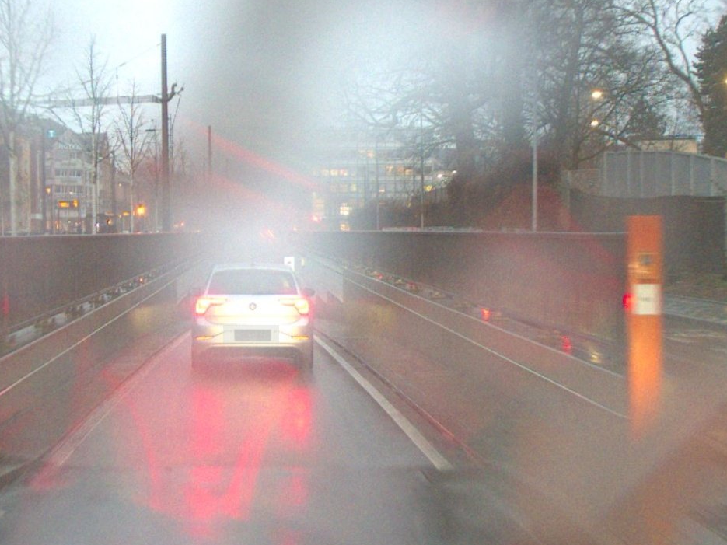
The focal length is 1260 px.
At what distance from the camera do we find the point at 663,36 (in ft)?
195

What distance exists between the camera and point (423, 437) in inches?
410

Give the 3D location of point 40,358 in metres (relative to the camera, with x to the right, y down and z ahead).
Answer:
(-3.28, 0.83, 12.59)

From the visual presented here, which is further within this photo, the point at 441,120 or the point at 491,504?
the point at 441,120

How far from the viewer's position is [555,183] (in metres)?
43.5

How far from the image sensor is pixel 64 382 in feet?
44.9

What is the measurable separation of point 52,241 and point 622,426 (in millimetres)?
7767

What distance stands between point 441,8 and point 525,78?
5.81m

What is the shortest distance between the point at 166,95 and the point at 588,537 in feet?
168

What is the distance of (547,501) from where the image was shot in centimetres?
759

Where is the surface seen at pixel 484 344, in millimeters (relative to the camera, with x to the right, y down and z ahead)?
(1428, 819, 15000)

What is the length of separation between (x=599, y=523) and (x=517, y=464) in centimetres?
212

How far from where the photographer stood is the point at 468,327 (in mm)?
15908

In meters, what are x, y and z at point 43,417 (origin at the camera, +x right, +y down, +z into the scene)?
(-2.82, 1.22, 10.99)

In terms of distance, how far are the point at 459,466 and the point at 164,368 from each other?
8.05 metres

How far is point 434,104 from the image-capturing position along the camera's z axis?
226ft

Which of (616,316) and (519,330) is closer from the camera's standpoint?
(616,316)

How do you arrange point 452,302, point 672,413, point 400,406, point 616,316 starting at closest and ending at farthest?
point 672,413 → point 616,316 → point 400,406 → point 452,302

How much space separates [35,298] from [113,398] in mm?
1458

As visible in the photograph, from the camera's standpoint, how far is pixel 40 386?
40.1 feet

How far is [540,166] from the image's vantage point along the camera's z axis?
44.0 m

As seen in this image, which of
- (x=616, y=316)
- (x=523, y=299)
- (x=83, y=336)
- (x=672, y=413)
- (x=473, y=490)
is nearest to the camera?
(x=473, y=490)

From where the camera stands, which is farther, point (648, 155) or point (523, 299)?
point (648, 155)
